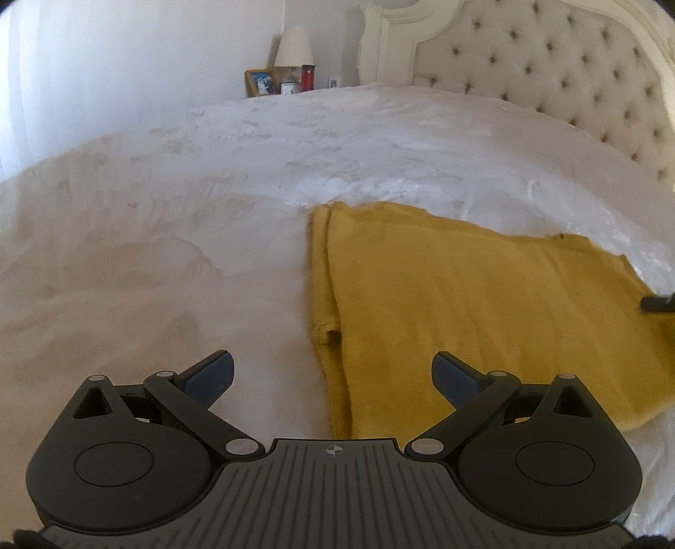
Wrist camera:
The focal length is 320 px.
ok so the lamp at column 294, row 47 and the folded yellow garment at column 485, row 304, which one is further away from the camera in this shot The lamp, by depth.
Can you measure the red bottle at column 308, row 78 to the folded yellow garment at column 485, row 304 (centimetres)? I get 126.2 centimetres.
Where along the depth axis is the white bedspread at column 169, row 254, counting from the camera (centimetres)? Approximately 20.5 centimetres.
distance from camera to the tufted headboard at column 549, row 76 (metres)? That's 0.773 metres.
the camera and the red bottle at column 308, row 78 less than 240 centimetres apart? yes
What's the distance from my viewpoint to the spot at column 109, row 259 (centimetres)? About 19.5 centimetres.
